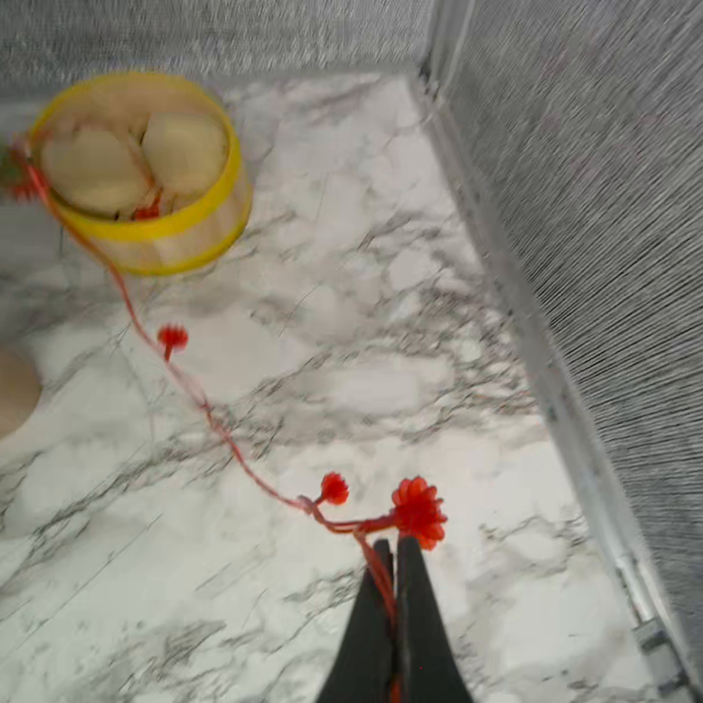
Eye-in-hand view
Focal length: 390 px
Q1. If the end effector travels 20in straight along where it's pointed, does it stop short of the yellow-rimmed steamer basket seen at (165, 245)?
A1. nope

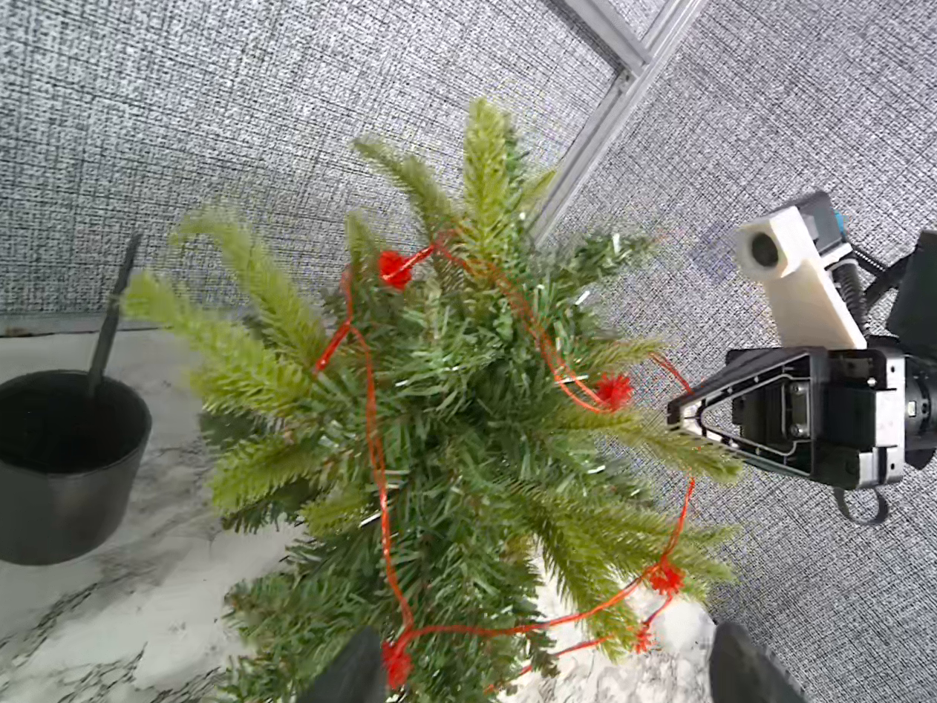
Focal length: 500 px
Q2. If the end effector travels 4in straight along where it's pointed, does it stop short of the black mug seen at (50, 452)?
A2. yep

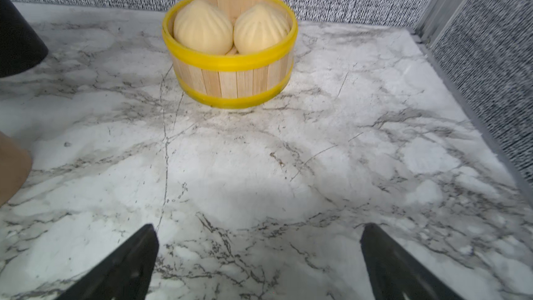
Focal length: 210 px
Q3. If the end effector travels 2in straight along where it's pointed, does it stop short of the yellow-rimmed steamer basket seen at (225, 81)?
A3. yep

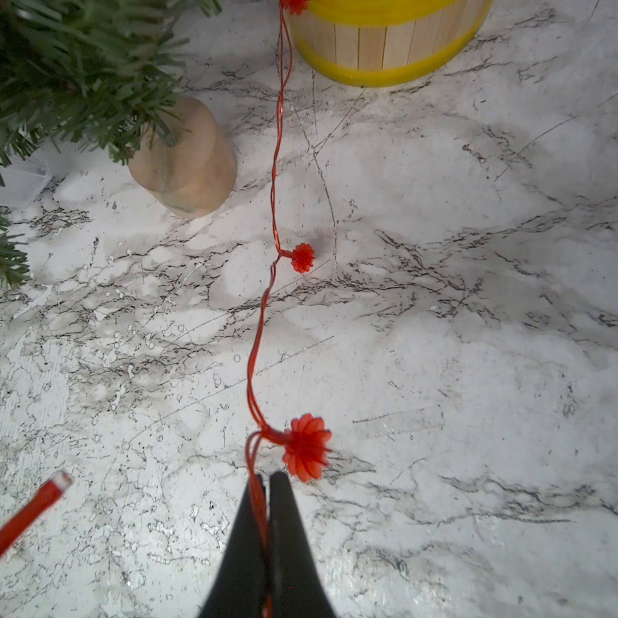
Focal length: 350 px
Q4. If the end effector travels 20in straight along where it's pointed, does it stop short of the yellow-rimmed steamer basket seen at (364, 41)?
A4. nope

